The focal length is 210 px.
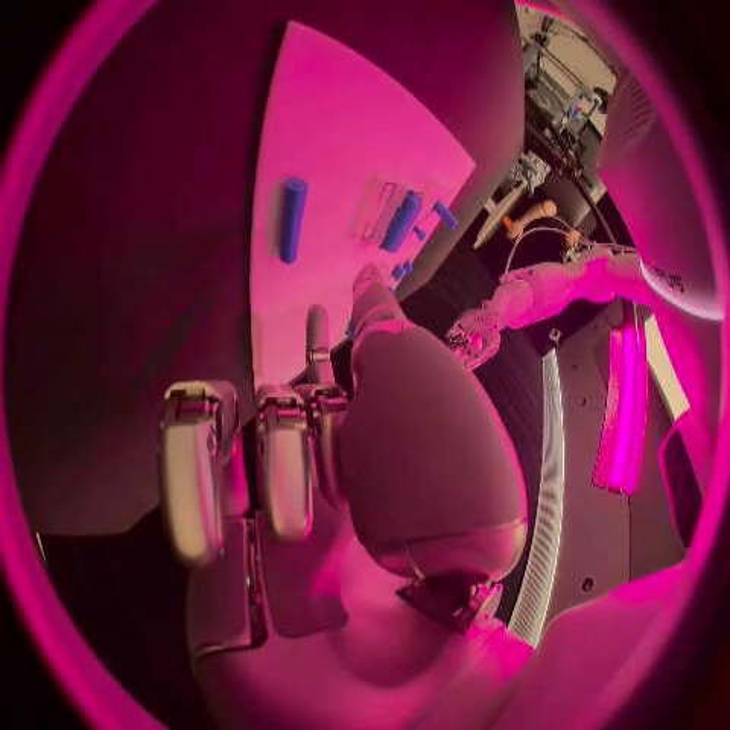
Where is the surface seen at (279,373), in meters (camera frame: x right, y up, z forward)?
(-0.129, -0.012, 0.311)

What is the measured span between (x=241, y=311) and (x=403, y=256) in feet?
0.98

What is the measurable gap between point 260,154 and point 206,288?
8.1cm

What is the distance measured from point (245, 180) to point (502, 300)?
49.6 cm

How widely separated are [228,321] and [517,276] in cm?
56.1

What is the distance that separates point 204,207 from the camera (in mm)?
80

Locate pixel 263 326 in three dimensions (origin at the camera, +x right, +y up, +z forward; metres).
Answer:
(-0.100, 0.031, 0.197)

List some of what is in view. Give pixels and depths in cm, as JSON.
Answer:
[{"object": "bar", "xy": [291, 218], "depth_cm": 11.2}]

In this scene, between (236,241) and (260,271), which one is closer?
(236,241)

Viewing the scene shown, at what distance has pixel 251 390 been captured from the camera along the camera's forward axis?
27.2cm

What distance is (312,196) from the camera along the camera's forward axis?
0.427 ft

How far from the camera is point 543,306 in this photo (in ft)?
1.17

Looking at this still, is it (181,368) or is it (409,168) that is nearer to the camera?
(181,368)

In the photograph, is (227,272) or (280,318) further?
(280,318)

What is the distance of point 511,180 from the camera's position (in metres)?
1.06

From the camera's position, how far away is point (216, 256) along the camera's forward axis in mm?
107

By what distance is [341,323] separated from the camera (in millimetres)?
385

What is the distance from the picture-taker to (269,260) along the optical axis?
14.4 cm
